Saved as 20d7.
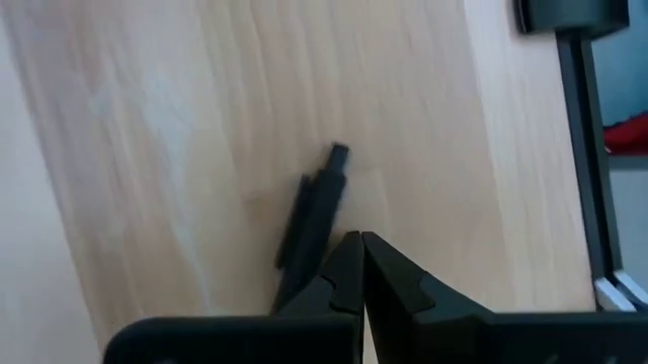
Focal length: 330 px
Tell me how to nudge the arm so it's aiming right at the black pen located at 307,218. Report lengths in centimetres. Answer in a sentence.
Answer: Aiming the tool tip at the black pen located at 307,218 without moving forward requires 1.5cm left and 1.6cm up.
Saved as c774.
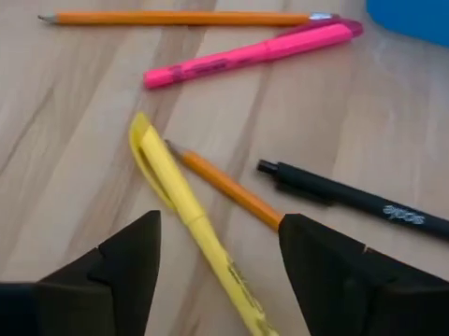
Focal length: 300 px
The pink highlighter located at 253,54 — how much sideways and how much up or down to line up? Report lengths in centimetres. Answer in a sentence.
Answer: The lateral and vertical move bringing the gripper in line with the pink highlighter located at 253,54 is 2.6cm right and 5.7cm up.
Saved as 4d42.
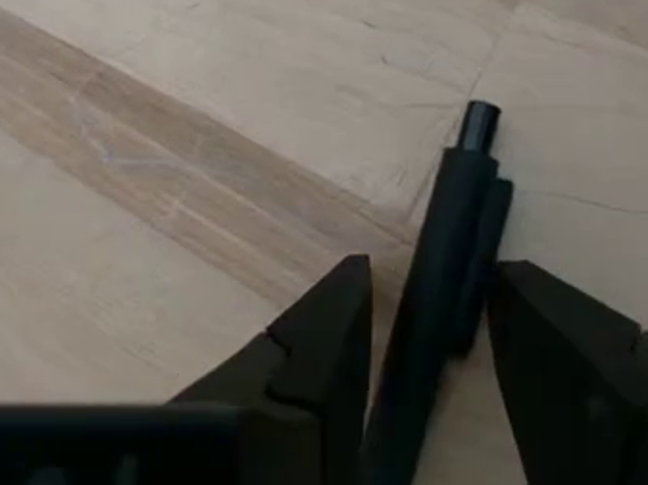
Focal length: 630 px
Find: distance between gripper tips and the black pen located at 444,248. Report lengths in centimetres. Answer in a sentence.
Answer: Measured at the fingertips, my distance to the black pen located at 444,248 is 3.1cm.
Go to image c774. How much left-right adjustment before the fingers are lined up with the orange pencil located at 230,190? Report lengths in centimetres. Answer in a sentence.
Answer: The lateral move that lines the hand up with the orange pencil located at 230,190 is 0.9cm right.
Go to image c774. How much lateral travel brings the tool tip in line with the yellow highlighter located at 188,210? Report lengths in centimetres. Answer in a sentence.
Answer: Measured sideways from the fingers, the position of the yellow highlighter located at 188,210 is 1.1cm left.
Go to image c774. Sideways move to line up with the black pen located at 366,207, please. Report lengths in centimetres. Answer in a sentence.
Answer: For the fingers to line up with the black pen located at 366,207, the hand should shift 7.7cm right.
